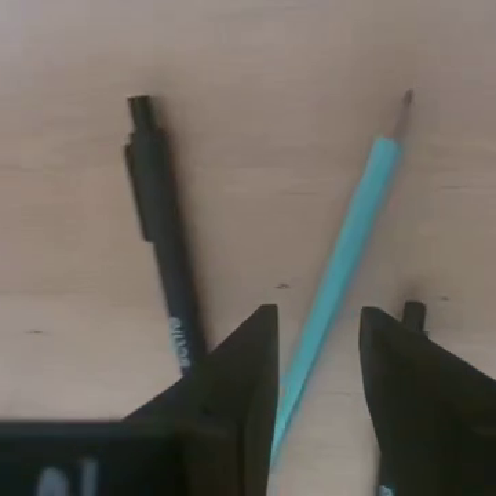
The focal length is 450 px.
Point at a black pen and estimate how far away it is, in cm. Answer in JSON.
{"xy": [149, 160], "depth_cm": 12.5}
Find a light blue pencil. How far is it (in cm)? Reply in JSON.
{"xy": [369, 194], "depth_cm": 12.1}
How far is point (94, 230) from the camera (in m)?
0.14
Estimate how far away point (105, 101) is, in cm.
12.8
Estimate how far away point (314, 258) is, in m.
0.13
